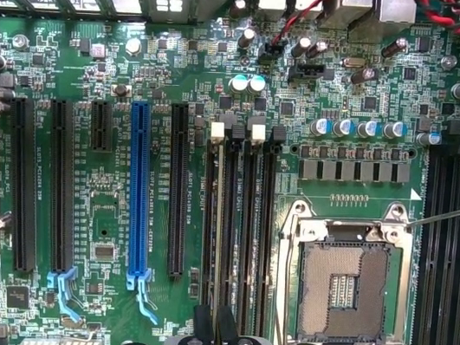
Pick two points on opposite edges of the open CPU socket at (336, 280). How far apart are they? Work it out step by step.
True size ≈ 8.0 cm
Opposite edges: (276, 276), (409, 286)
Size in the image = √((409 - 276)² + (286 - 276)²) = 133 px
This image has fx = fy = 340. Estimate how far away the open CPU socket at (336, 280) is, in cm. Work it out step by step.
Depth = focal length × true size / size in the image = 340 × 8.0 / 133 = 20.5 cm
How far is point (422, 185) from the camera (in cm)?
19.3
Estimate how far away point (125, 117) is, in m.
0.184
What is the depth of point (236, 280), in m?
0.193
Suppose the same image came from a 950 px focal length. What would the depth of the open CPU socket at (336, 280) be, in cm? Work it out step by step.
Depth = focal length × true size / size in the image = 950 × 8.0 / 133 = 57.1 cm
